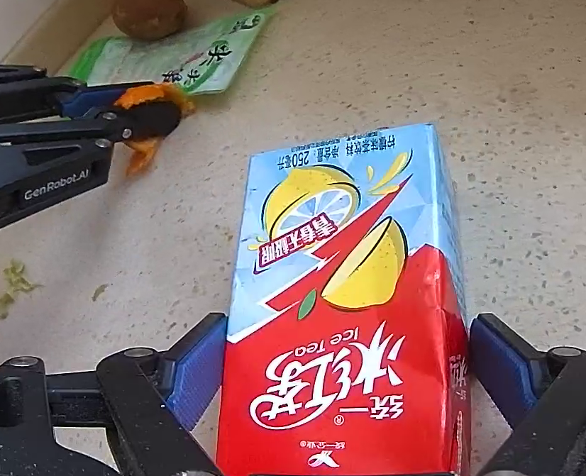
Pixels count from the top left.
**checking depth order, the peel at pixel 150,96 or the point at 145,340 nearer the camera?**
the point at 145,340

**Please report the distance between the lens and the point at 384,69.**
approximately 22.7 cm

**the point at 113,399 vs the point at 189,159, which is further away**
the point at 189,159

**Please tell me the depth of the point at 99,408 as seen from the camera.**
approximately 8.8 cm

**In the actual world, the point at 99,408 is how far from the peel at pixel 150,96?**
approximately 19.1 cm

